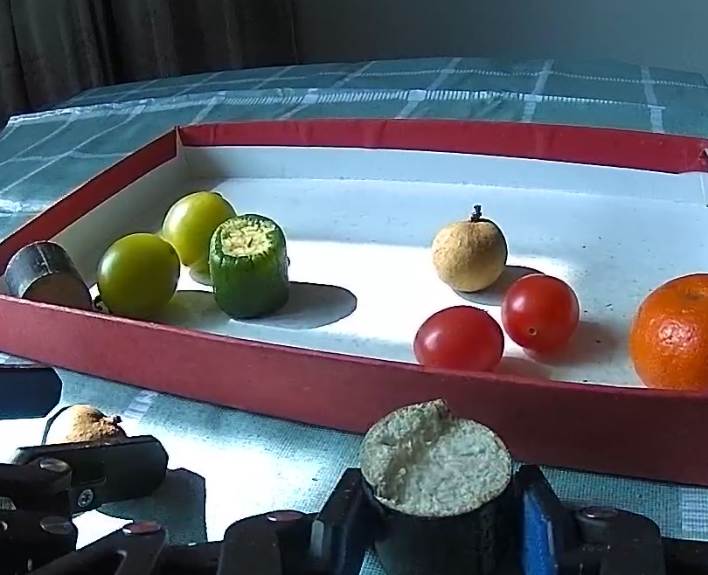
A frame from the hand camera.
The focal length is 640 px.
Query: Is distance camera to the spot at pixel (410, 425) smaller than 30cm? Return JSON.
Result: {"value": true}
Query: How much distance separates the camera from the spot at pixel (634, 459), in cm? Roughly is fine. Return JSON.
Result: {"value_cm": 15}
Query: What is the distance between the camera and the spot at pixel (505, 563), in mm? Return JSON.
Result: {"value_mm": 132}
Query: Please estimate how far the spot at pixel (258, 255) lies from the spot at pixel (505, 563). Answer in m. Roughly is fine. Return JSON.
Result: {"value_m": 0.15}
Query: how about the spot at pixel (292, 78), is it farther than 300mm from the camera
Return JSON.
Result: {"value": true}
